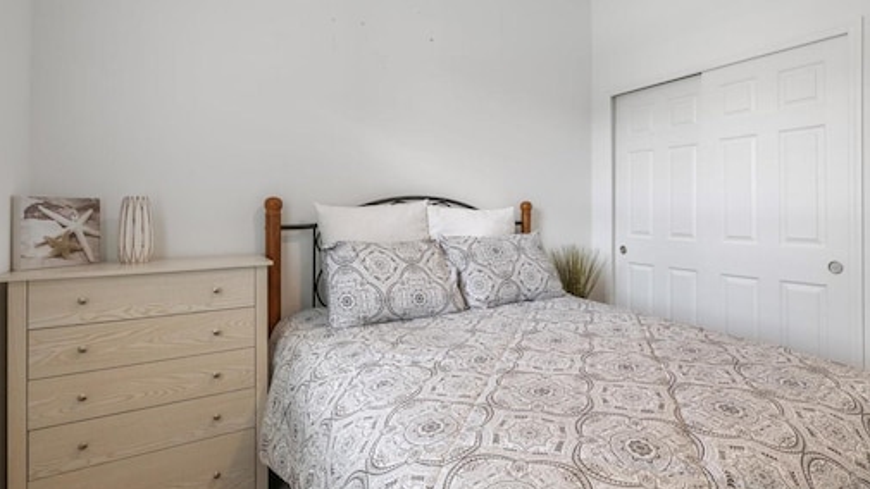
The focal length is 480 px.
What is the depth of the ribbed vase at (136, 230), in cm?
182.9
